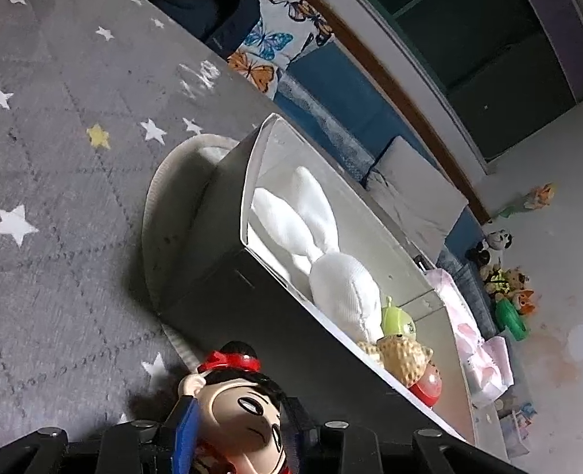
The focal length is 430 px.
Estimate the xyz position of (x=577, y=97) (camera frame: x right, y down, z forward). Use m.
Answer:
(2.211, -1.149, 2.607)

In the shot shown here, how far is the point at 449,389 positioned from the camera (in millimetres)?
366

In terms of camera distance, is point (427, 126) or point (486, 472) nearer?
point (486, 472)

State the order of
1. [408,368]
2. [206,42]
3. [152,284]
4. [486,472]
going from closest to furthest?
[486,472], [152,284], [408,368], [206,42]

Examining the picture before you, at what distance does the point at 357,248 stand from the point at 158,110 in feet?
0.725

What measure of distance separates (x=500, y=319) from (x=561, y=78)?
1901 millimetres

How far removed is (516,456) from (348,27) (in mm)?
2378

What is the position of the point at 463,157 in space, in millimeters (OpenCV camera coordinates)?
(1233, -593, 2849)

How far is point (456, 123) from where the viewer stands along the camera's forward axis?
2.717 metres

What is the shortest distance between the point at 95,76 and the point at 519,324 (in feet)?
7.764

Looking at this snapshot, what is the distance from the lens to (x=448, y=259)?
2428mm

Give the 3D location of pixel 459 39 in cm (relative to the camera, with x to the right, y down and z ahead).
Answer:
(113.4, -133.5, 246.8)

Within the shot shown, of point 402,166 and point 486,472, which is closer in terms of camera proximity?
point 486,472

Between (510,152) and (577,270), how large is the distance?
1161 mm

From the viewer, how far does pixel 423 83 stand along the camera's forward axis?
2.527m

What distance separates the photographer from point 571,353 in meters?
1.881

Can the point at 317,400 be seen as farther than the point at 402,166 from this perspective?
No

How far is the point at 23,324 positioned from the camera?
150 millimetres

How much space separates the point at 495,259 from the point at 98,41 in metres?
2.603

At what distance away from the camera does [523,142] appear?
2.868 meters

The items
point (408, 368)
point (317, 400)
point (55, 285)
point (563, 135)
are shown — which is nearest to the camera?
point (55, 285)

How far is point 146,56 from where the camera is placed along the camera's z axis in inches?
15.15

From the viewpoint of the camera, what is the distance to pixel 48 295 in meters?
0.169
